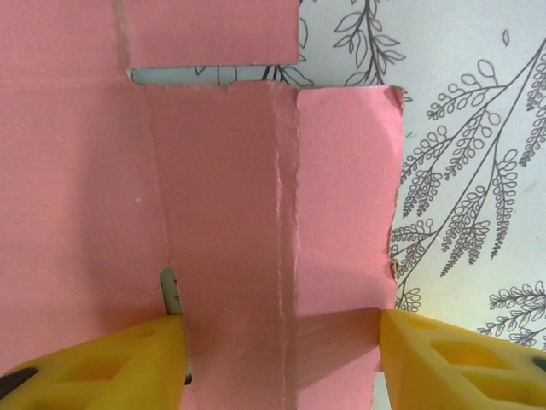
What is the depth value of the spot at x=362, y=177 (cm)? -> 7.8
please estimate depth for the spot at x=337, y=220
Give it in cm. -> 8.0
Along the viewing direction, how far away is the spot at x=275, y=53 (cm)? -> 6.9
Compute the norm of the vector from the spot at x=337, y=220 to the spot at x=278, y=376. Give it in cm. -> 4.7
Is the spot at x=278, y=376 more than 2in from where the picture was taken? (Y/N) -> Y
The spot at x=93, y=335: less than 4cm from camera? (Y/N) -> N
